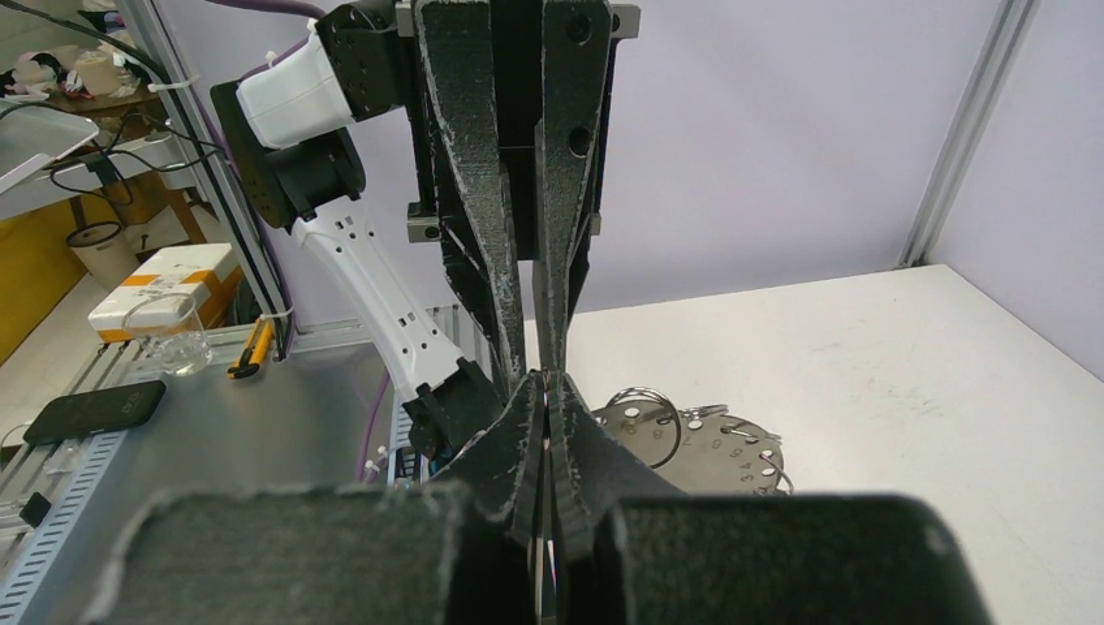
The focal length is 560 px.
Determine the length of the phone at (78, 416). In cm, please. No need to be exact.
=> 16
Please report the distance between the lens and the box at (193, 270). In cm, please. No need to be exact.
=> 128
